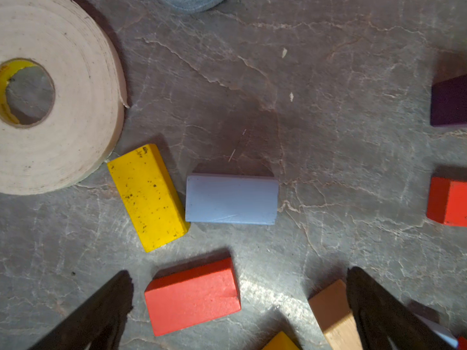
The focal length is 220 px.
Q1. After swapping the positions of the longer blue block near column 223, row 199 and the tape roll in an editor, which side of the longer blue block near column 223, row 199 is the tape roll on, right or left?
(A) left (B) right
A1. B

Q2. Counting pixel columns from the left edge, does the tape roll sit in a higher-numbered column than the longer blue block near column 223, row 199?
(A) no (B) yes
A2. A

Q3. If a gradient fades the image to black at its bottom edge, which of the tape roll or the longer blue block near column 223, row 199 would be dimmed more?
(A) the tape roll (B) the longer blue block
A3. B

